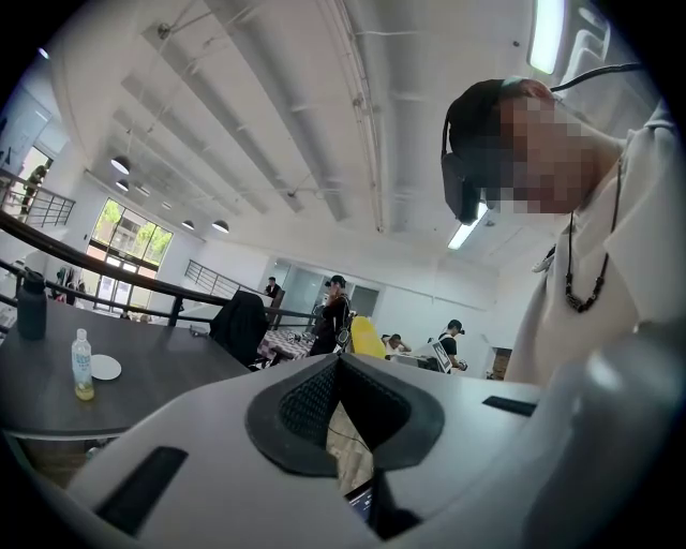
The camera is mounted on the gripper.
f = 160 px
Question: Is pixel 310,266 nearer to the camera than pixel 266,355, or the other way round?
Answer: pixel 266,355

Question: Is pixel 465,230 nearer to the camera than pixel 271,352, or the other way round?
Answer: pixel 271,352

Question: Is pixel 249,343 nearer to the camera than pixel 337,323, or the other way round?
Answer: pixel 249,343

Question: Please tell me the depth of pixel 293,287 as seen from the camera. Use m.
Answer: approximately 5.10 metres

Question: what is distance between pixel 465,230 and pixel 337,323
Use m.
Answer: approximately 2.38 metres

